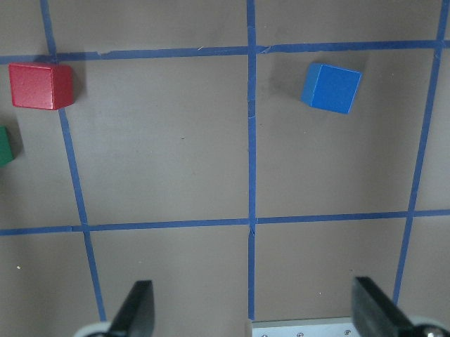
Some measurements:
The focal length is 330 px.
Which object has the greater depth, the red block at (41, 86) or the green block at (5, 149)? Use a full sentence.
Between the green block at (5, 149) and the red block at (41, 86), the one that lies farther from the camera is the green block.
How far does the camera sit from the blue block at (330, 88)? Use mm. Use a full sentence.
The camera sees the blue block at (330, 88) at a depth of 375 millimeters.
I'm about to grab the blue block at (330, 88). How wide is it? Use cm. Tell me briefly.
Width-wise, the blue block at (330, 88) comes in at 6 centimeters.
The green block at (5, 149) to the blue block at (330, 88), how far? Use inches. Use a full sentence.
The green block at (5, 149) and the blue block at (330, 88) sit about 16 inches from each other.
